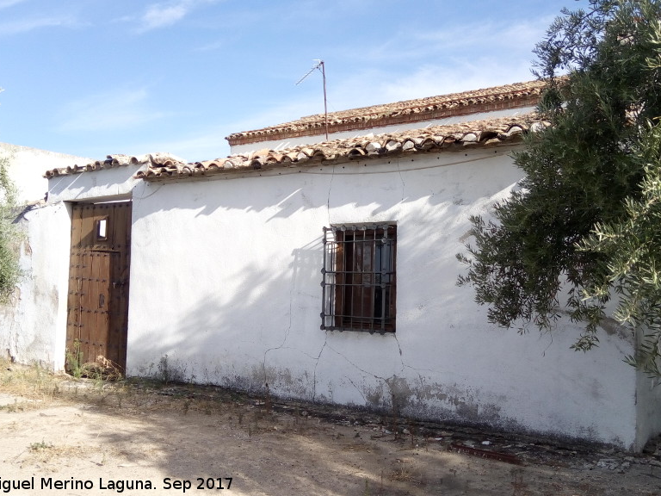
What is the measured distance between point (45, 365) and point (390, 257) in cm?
533

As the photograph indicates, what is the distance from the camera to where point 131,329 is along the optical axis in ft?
26.7

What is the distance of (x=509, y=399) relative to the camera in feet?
18.0

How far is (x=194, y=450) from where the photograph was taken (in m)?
4.90

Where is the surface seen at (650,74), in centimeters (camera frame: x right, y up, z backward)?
(170, 92, -320)

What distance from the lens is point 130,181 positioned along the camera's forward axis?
8.32 m

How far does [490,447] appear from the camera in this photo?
5.08 meters

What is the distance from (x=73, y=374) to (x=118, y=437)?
3.60m

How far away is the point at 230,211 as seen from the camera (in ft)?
24.4

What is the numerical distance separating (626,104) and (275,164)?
4291 millimetres

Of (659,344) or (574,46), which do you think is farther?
(659,344)

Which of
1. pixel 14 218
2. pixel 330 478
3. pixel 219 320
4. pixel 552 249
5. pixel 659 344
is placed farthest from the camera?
pixel 14 218

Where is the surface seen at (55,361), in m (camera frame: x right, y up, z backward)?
(-3.80, -1.56, -8.56)

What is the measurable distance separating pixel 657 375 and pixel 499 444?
236 cm

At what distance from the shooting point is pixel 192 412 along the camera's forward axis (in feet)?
20.7

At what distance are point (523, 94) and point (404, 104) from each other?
8.78 ft

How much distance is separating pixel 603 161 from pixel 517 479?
2352mm

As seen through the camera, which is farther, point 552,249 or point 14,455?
point 14,455

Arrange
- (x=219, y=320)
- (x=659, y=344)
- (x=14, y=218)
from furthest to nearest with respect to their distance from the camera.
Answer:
(x=14, y=218) > (x=219, y=320) > (x=659, y=344)

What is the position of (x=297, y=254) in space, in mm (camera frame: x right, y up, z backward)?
(-368, -72, -6843)

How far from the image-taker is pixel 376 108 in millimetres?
12192

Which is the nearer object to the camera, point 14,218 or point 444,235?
point 444,235

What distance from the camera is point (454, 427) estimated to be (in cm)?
565
